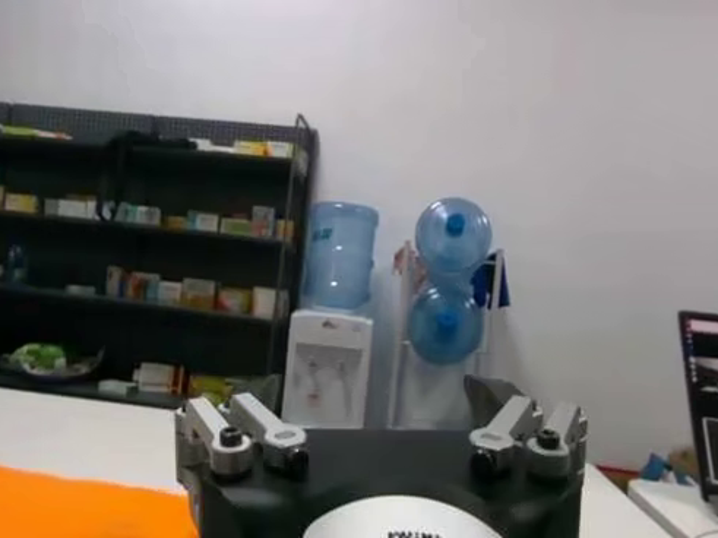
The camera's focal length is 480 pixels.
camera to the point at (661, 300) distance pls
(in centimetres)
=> 203.3
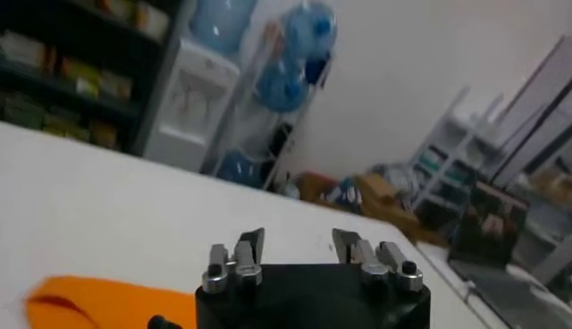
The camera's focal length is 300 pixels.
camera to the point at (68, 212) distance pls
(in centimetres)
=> 36.0
